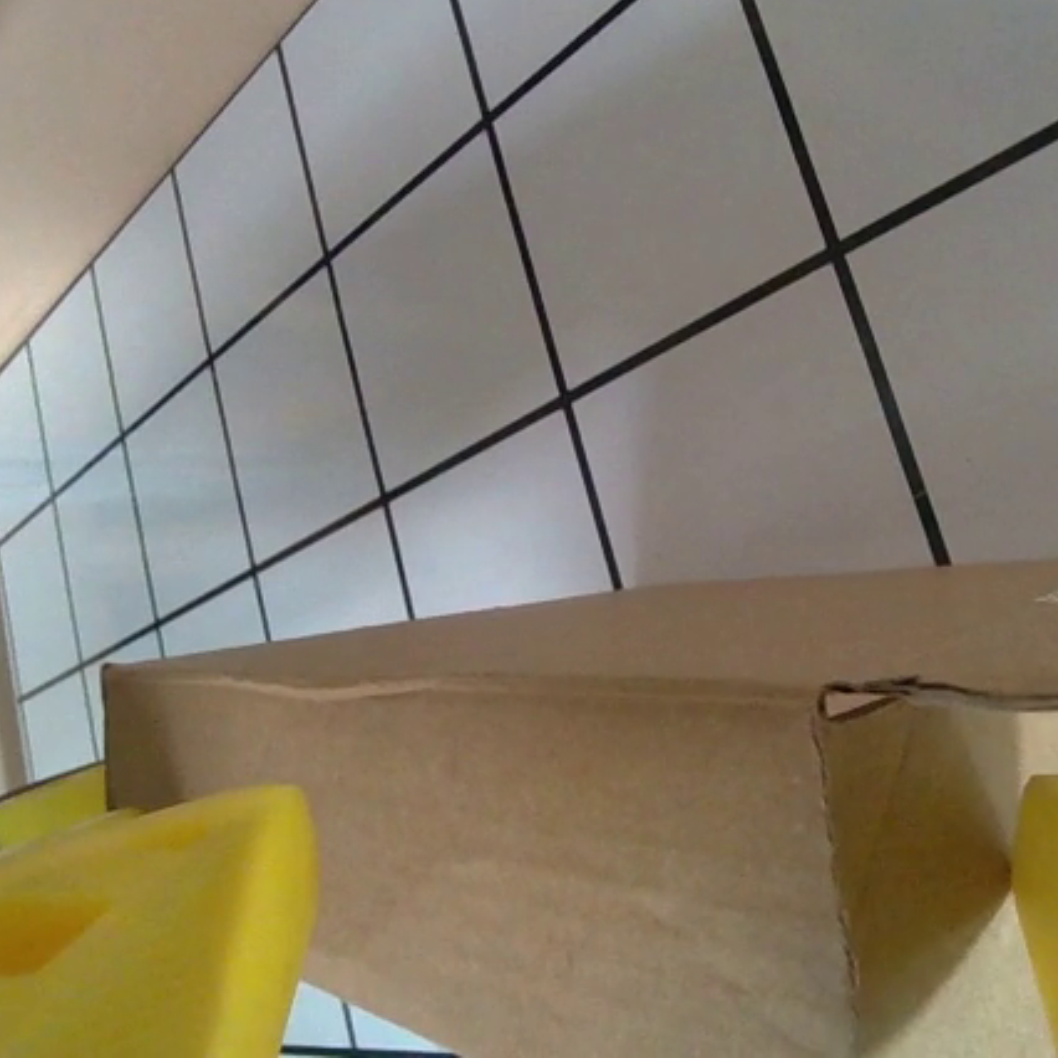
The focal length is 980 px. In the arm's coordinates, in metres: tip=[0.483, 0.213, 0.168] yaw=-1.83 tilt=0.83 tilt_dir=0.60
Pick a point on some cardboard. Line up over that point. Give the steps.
Cardboard: pixel (671, 820)
Where the gripper would land: (661, 834)
Gap right in the image: about 0.005 m
Gap up in the image: about 0.002 m
Image right, in the arm's axes = (cos(yaw), sin(yaw)) = (cos(-1.83), sin(-1.83)) = (-0.256, -0.967)
Image up, in the arm's axes = (-sin(yaw), cos(yaw)) = (0.967, -0.256)
Move = gap right * image right + gap up * image up = 0.005 * (-0.256, -0.967) + 0.002 * (0.967, -0.256) = (0.001, -0.005) m
Goal = tip + move = (0.483, 0.213) + (0.001, -0.005) = (0.484, 0.208) m
Distance to move = sqrt(0.001^2 + (-0.005)^2) = 0.005 m
Lined up already (within 0.02 m)? 0.005 < 0.02, so yes
